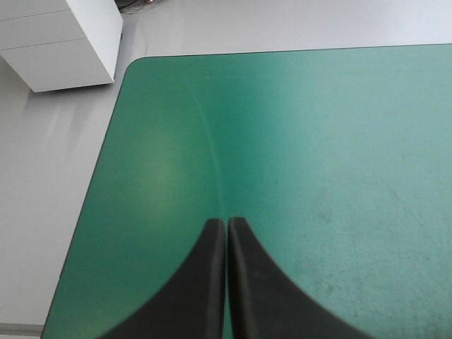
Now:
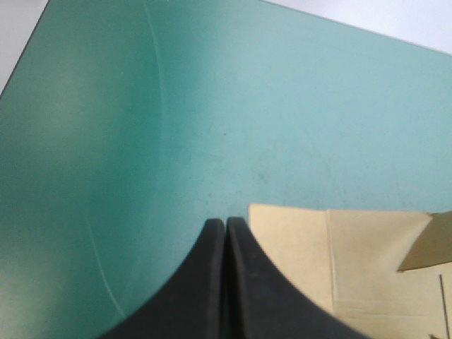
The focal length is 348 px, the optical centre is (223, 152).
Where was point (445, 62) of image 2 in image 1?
out of view
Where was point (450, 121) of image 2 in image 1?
out of view
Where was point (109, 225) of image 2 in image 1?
hidden
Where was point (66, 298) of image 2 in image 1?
out of view
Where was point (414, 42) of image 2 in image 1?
out of view
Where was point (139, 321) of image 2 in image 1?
on the gripper
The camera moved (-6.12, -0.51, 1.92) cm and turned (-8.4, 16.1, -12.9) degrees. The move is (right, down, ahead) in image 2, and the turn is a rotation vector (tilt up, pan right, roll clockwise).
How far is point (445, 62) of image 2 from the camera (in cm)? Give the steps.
Match in image 1: out of view, so can't triangulate
Estimated depth ~ 54.5 cm
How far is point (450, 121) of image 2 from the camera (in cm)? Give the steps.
Match in image 1: out of view, so can't triangulate
Estimated depth ~ 50.7 cm
